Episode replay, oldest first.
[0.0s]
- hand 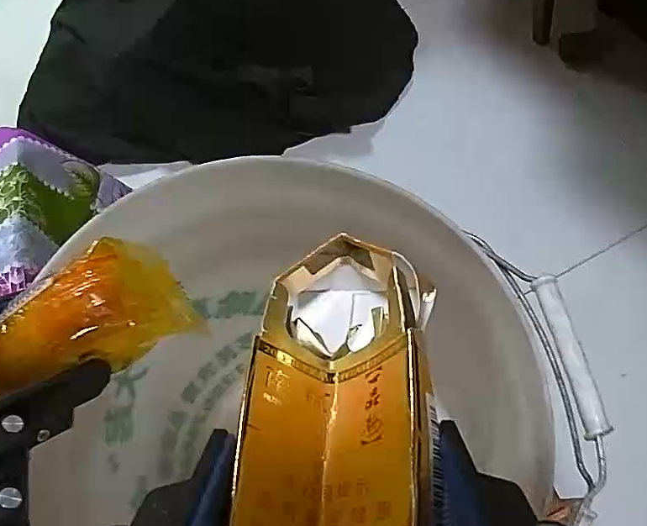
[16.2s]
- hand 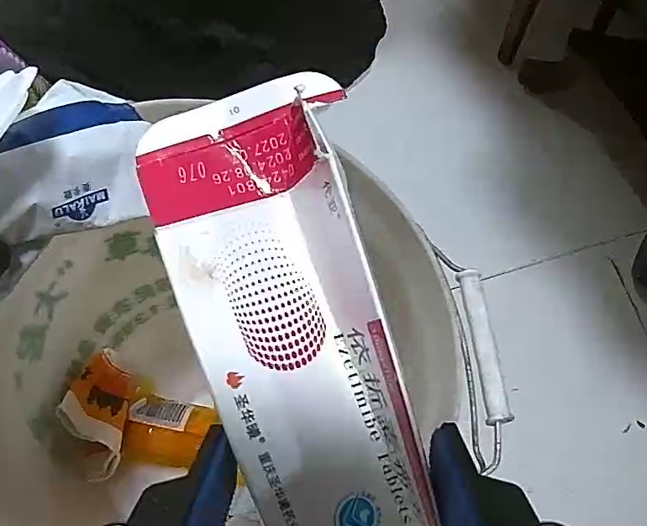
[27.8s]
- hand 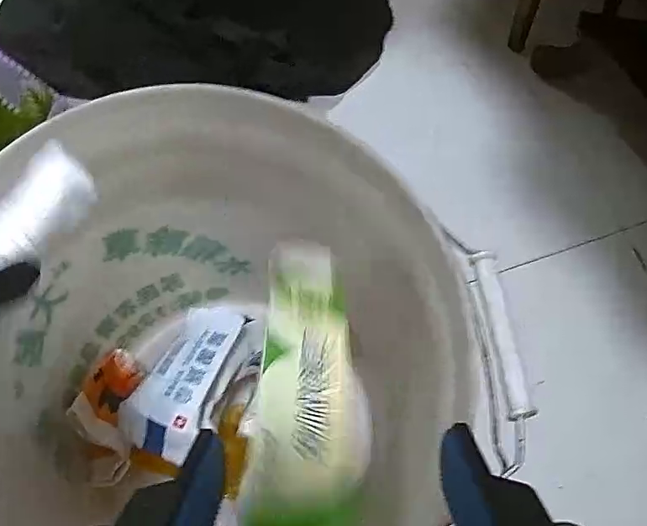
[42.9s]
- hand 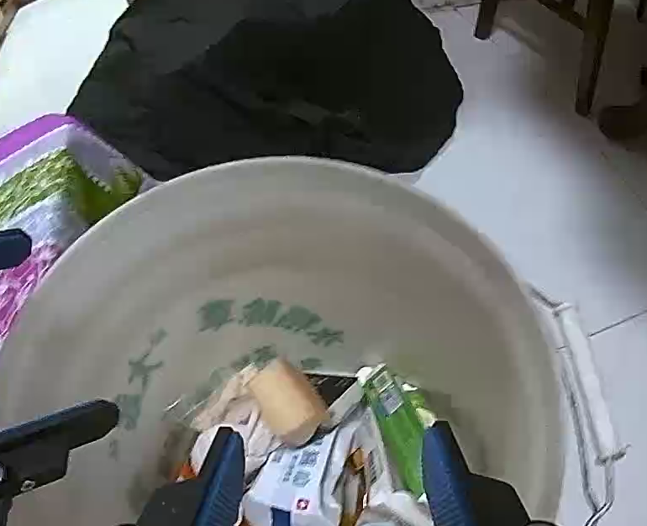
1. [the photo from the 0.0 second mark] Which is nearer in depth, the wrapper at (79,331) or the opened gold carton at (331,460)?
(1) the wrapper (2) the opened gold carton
(2) the opened gold carton
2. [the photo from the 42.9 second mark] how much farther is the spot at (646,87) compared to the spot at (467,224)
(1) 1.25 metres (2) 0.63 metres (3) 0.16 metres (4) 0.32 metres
(2) 0.63 metres
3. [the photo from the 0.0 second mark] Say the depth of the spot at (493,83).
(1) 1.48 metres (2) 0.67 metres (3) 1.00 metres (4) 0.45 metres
(3) 1.00 metres
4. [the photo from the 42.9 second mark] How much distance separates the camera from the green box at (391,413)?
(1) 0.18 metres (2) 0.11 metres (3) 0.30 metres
(3) 0.30 metres
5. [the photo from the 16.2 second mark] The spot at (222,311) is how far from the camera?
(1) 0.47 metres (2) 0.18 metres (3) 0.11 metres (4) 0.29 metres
(3) 0.11 metres
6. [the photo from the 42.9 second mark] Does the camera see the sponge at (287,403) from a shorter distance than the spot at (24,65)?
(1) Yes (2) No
(1) Yes
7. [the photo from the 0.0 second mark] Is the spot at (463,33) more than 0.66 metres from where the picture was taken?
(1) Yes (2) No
(1) Yes
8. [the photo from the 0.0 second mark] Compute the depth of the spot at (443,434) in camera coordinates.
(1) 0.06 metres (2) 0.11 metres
(2) 0.11 metres
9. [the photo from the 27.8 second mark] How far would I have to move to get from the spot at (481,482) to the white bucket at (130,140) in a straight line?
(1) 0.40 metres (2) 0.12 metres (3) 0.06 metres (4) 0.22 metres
(4) 0.22 metres
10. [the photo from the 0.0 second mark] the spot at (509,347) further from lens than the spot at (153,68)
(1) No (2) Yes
(1) No
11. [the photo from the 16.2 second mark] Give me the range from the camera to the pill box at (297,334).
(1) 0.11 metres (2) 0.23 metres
(1) 0.11 metres
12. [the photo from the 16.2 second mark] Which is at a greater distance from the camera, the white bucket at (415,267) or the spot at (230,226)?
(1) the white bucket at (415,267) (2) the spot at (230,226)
(1) the white bucket at (415,267)
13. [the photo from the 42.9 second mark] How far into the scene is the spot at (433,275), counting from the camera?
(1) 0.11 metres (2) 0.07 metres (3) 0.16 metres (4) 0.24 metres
(4) 0.24 metres
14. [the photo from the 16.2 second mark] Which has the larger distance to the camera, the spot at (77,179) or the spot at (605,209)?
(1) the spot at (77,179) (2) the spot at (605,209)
(2) the spot at (605,209)
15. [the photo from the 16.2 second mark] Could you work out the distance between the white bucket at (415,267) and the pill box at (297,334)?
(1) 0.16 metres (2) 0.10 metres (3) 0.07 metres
(2) 0.10 metres
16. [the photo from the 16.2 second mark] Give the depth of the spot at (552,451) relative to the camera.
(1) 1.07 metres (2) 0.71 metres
(2) 0.71 metres
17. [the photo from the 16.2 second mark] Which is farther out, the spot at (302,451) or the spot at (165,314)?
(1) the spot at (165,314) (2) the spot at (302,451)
(1) the spot at (165,314)
